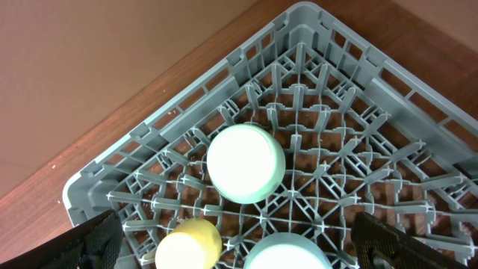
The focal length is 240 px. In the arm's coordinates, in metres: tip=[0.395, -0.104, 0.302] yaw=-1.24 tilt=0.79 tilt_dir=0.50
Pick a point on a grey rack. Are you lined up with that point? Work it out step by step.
Grey rack: pixel (304, 88)
Spot straight below the gripper: (270, 223)
Offset right in the image ≈ 0.067 m
Offset up in the image ≈ 0.216 m
Image right, in the arm's axes = (cos(yaw), sin(yaw)) = (cos(-1.24), sin(-1.24)) = (0.325, -0.946)
Image up, in the arm's axes = (-sin(yaw), cos(yaw)) = (0.946, 0.325)
Move = offset right · image right + offset up · image up = 0.067 · (0.325, -0.946) + 0.216 · (0.946, 0.325) = (0.226, 0.007) m
Goal = tip + move = (0.395, -0.104) + (0.226, 0.007) = (0.621, -0.097) m
Distance to move = √(0.226² + 0.007²) = 0.226 m
Lined up (within 0.02 m)? 0.226 ≥ 0.02, so no
